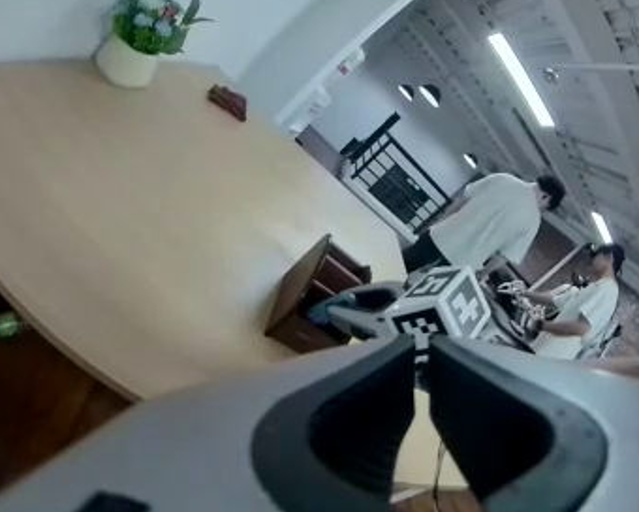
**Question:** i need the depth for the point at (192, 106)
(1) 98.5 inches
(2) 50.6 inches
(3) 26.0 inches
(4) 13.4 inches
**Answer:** 3

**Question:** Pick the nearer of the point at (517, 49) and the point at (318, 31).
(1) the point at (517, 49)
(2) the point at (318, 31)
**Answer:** 2

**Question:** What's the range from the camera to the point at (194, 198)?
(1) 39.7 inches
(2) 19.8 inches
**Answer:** 2

